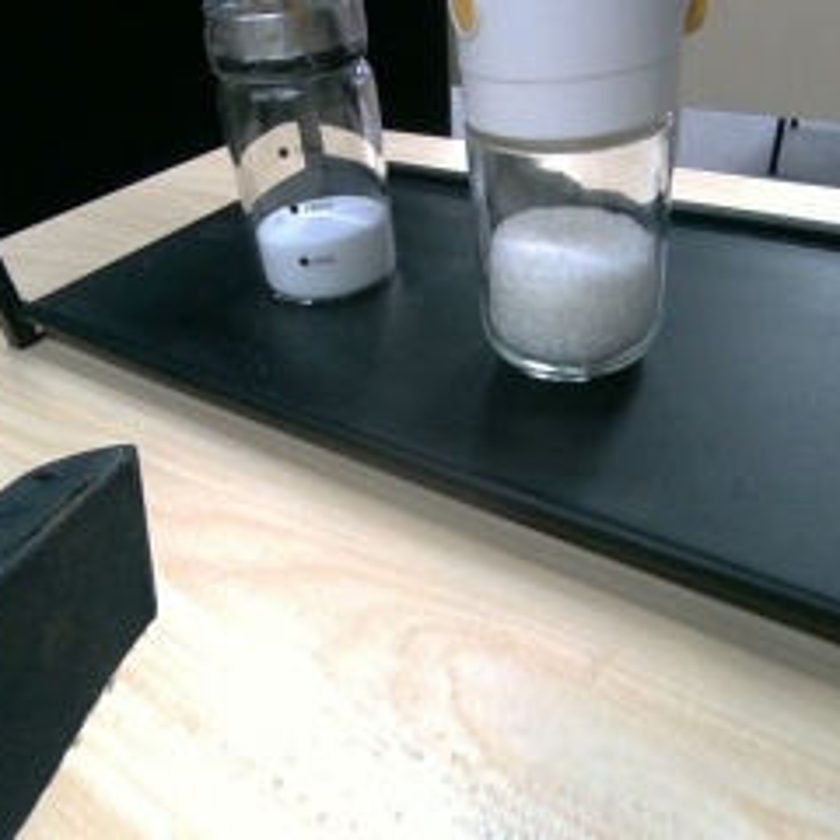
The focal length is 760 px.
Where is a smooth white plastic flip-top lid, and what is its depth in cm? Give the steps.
Location: (568, 61)
Edges: (463, 70), (677, 70)
Span in pixels = 677 - 463 = 214 px
Real span ≈ 5.5 cm
Depth = focal length × real span / span in pixels = 760 × 5.5 / 214 = 19.5 cm
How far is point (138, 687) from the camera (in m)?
0.183
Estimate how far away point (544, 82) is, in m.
0.188
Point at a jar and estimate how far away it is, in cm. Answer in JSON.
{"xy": [285, 43], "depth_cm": 24.9}
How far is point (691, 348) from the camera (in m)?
0.260
